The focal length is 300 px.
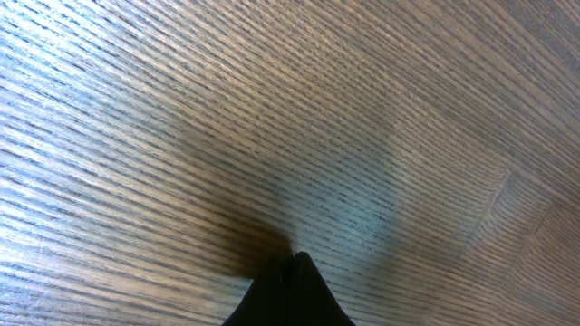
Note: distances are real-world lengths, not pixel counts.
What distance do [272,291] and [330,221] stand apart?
40 mm

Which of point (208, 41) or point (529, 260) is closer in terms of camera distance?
point (208, 41)

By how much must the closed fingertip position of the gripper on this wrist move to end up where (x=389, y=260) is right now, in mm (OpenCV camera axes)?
(39, 4, 20)

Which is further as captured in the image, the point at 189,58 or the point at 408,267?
the point at 408,267

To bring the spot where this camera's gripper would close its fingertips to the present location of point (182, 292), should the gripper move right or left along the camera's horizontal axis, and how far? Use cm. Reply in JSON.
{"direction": "left", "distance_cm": 3.3}

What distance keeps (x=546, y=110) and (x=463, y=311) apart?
98 millimetres

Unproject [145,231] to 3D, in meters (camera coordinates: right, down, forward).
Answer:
(-0.041, 0.019, 0.083)

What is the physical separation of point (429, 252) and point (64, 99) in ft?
0.437

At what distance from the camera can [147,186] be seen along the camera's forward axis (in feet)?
0.264

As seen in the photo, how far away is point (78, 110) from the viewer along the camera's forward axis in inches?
2.81

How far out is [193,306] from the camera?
0.093 metres

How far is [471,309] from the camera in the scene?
0.139 metres

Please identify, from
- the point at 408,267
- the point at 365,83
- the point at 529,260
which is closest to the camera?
the point at 365,83

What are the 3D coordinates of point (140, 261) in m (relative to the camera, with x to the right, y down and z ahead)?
(-0.043, 0.028, 0.085)

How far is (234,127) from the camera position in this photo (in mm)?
85

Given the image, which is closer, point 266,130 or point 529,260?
point 266,130

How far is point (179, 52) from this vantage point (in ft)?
0.248

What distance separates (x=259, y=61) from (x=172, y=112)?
0.028 metres

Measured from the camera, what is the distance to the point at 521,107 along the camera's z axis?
0.119 metres

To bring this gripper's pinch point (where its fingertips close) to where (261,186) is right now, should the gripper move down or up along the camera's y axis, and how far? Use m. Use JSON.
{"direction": "up", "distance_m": 0.027}

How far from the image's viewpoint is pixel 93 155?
2.94 inches

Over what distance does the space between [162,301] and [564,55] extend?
177 mm

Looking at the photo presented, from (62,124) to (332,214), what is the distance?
0.081 meters

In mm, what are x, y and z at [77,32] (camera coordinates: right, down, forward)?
(-50, -31, 68)

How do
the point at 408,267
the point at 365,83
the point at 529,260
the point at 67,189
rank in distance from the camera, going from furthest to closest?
the point at 529,260, the point at 408,267, the point at 365,83, the point at 67,189

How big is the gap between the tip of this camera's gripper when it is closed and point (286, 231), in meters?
0.012

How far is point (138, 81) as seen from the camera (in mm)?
74
